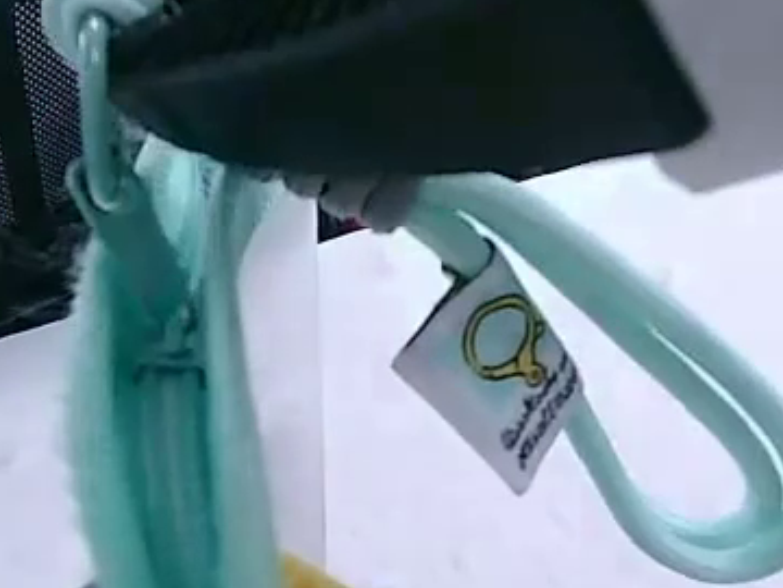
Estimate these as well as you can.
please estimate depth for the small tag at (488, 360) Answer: 6 in
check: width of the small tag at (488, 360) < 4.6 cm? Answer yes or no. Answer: Yes
